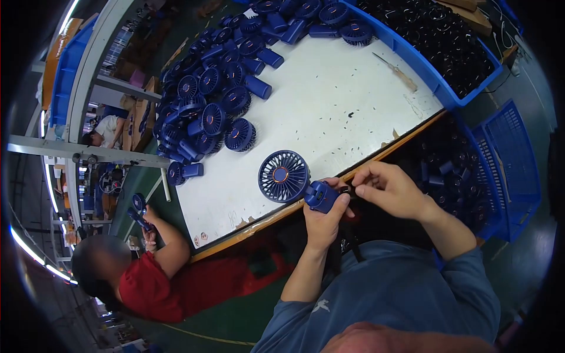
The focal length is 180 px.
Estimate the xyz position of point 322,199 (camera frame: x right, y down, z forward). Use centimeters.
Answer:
(5.7, 3.9, 28.0)

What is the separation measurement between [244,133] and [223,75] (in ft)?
0.770

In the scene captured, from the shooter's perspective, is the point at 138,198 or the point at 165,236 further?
the point at 138,198

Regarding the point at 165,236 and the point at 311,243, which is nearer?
the point at 311,243

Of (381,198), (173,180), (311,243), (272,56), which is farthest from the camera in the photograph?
(173,180)

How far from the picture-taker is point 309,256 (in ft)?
1.067

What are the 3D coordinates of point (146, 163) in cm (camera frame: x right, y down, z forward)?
(-55.5, -4.5, 56.7)

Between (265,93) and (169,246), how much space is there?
0.609m

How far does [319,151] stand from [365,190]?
162 mm

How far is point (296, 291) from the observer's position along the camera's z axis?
0.353m

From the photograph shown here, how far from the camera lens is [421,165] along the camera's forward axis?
59.5 cm

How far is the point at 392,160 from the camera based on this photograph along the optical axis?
2.010 ft

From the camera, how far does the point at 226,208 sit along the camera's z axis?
1.650ft

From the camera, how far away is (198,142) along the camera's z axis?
51.9cm

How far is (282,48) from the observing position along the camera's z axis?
0.471 meters

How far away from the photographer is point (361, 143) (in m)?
0.360

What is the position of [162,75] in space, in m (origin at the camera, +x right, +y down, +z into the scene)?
(-0.898, -0.723, 0.945)

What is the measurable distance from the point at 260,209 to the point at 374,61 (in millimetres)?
480

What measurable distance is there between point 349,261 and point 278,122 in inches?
16.13

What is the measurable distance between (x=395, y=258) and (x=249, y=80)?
0.613m

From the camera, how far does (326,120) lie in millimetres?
397

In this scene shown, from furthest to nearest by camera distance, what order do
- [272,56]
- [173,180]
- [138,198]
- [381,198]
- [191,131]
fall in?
[138,198], [173,180], [191,131], [272,56], [381,198]
